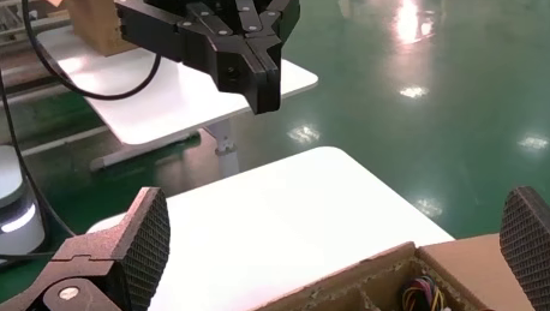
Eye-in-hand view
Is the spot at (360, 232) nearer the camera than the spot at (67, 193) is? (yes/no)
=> Yes.
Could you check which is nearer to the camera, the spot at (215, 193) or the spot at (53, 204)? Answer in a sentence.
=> Of the spot at (215, 193) and the spot at (53, 204), the shallower in depth is the spot at (215, 193).
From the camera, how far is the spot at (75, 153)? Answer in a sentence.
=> Measured from the camera, the spot at (75, 153) is 2.41m away.
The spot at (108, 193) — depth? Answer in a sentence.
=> In camera coordinates, the spot at (108, 193) has a depth of 2.16m.
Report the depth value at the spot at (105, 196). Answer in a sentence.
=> Looking through the camera, the spot at (105, 196) is about 2.15m away.
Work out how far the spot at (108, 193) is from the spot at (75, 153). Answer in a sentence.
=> The spot at (108, 193) and the spot at (75, 153) sit about 0.38m from each other.
